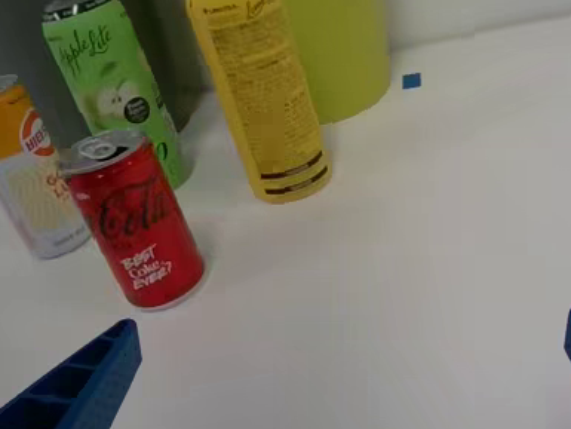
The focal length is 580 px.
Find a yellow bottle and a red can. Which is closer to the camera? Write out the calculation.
Yellow bottle: at (241, 23), depth ≈ 37.2 cm
Red can: at (122, 192), depth ≈ 32.5 cm
Comparison: 32.5 < 37.2
Answer: red can
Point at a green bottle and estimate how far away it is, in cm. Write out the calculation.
Location: (95, 43)
Endpoints: (69, 89), (144, 53)
Span in the image = sqrt((144 - 69)^2 + (89 - 53)^2) = 83 px
Physical span ≈ 6.4 cm
Distance = focal length * physical span / span in the image = 580 * 6.4 / 83 = 44.7 cm
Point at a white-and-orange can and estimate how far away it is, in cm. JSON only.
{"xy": [30, 184], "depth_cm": 41.9}
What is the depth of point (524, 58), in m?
0.583
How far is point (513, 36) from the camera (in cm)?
64.6
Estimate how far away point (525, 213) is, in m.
0.363
